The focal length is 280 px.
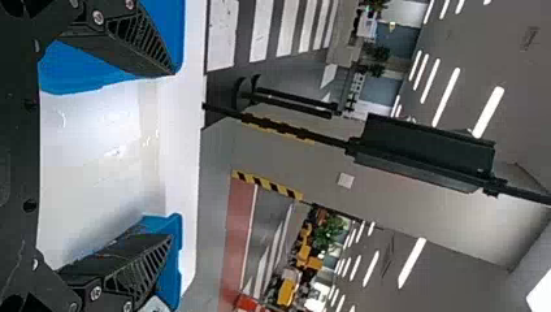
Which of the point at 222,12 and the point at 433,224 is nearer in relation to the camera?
the point at 222,12

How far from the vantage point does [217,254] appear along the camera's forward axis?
136.09 inches

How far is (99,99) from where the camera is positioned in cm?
43.6

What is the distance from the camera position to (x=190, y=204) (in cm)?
80.0

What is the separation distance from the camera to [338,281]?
9.643 meters

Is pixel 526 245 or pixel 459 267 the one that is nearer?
pixel 526 245

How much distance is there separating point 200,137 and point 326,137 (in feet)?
3.421

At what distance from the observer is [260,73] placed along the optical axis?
301.5cm

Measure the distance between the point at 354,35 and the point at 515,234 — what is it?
758.6 centimetres

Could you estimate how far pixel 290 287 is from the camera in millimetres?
8289

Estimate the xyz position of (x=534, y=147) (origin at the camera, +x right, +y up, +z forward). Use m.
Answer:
(2.405, 0.069, 2.588)

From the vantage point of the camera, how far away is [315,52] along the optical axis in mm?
5130

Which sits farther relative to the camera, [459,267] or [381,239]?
[381,239]

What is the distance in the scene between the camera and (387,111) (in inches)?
463.85

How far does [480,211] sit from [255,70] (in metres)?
2.375

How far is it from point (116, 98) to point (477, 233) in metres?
2.835

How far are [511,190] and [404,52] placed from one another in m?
11.454

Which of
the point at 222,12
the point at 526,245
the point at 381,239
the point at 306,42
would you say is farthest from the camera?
the point at 381,239

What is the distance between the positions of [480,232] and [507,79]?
2.287 metres

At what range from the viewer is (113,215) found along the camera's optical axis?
536 millimetres

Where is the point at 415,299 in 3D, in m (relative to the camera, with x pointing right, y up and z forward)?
(2.103, -2.188, 4.207)

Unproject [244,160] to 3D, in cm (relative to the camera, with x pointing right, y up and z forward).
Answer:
(-31.6, -5.8, 288.6)

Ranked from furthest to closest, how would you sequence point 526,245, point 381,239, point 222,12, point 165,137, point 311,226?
1. point 311,226
2. point 381,239
3. point 526,245
4. point 222,12
5. point 165,137
